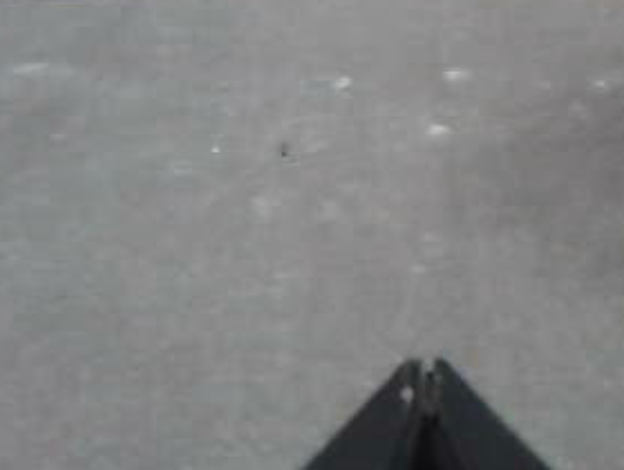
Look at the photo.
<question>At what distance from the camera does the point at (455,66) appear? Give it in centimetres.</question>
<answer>About 57.8 centimetres from the camera.</answer>
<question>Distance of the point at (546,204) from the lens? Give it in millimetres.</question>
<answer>Approximately 436 millimetres.</answer>
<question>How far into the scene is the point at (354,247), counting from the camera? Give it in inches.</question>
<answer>16.5 inches or so.</answer>
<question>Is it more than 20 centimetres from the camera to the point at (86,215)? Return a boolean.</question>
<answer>true</answer>
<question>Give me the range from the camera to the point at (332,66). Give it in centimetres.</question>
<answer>Roughly 59.4 centimetres from the viewpoint.</answer>
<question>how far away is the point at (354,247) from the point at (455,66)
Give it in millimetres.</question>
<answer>Roughly 200 millimetres.</answer>
